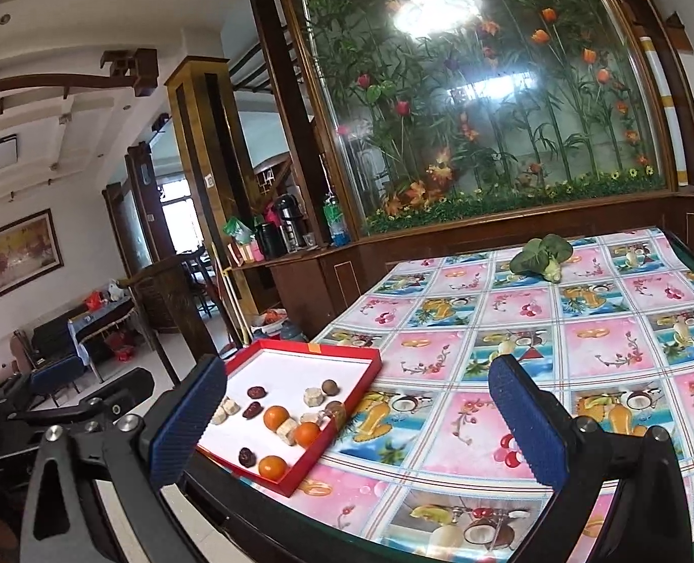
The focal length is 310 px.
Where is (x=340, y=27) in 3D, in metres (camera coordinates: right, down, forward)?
(-0.050, -1.423, 1.320)

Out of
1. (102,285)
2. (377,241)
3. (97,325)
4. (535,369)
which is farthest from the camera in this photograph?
(102,285)

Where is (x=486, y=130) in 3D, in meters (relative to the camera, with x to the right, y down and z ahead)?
(0.651, -0.706, 1.228)

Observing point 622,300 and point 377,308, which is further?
point 377,308

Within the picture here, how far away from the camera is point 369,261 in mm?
1729

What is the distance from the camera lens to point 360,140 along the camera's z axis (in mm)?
1571

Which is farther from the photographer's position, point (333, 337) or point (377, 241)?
point (377, 241)

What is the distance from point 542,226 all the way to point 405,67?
3.361ft

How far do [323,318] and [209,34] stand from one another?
2611 mm

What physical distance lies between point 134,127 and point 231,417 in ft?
12.40

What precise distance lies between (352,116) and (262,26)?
0.96 meters

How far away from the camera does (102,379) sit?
2.63 metres

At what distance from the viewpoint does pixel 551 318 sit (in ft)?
1.34

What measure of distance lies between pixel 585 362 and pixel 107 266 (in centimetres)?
535.7

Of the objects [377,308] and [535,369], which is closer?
[535,369]

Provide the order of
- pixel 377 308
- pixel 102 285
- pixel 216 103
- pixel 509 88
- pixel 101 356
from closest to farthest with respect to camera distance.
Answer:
1. pixel 377 308
2. pixel 509 88
3. pixel 216 103
4. pixel 101 356
5. pixel 102 285

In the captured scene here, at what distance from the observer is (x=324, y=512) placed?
0.23 m

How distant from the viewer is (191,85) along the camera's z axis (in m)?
1.84

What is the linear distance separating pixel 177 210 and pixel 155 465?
551.7 centimetres

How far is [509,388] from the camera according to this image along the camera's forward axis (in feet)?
0.29

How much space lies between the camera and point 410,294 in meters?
0.70

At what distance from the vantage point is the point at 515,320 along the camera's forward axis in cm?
44.6

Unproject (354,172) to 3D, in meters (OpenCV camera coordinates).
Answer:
(0.037, -0.604, 1.665)
